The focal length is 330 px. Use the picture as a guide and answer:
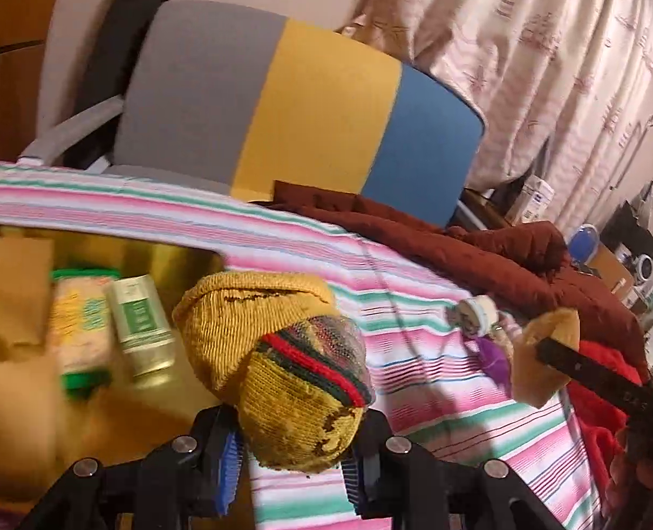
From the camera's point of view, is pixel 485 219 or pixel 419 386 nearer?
pixel 419 386

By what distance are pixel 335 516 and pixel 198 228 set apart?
31.5cm

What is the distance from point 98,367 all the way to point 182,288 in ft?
0.361

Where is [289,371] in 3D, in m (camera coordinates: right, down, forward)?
(-0.009, 0.027, 0.081)

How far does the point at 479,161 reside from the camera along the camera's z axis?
47.90 inches

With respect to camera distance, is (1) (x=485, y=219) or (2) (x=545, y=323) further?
(1) (x=485, y=219)

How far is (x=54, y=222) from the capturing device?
0.266 metres

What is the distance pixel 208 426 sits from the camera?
0.081m

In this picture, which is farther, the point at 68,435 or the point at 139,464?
the point at 68,435

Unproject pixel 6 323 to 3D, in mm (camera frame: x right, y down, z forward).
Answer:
(-208, 34, 139)

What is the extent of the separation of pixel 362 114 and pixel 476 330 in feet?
2.401

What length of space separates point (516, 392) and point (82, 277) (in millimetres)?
379

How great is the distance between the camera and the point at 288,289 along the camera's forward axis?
0.341ft

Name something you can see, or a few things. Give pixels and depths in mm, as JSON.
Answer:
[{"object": "striped cloth", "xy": [406, 359], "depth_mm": 319}, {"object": "rolled yellow knit sock", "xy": [272, 369], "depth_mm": 82}, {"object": "green-capped packet", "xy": [79, 327], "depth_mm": 177}, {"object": "small can", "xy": [141, 327], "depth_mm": 192}]

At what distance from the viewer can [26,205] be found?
266mm

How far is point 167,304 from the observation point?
25.1cm

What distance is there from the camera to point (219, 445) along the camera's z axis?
0.236 feet

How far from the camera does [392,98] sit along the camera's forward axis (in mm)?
906
